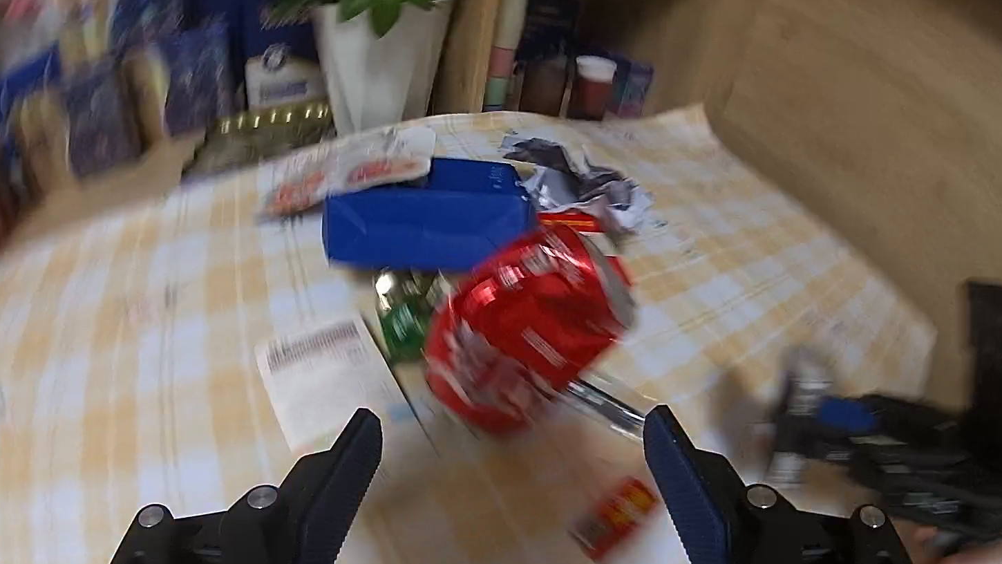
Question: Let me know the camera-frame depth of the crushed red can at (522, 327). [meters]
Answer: About 0.18 m.

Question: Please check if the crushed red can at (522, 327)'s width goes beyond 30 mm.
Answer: Yes.

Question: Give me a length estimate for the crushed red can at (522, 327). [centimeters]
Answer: Looks like 9 cm.

